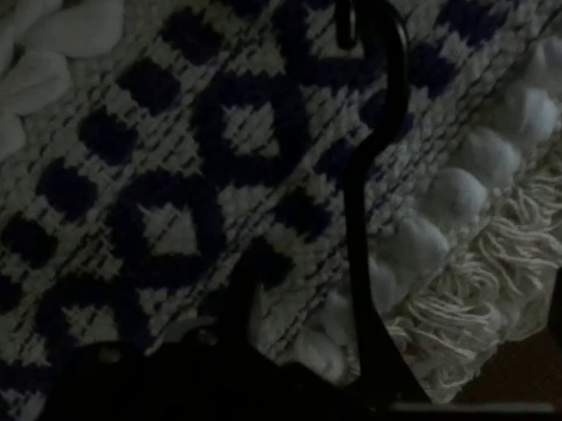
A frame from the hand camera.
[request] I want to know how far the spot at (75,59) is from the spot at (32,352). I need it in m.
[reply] The distance is about 0.102 metres.
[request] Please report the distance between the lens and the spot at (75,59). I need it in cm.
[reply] Looks like 18.0 centimetres.
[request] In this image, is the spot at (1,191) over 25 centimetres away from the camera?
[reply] no
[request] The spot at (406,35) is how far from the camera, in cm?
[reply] Its depth is about 17.0 centimetres.
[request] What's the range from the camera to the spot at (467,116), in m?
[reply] It's roughly 0.184 metres from the lens.
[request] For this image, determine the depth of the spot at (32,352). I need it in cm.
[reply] 19.3 centimetres or so.
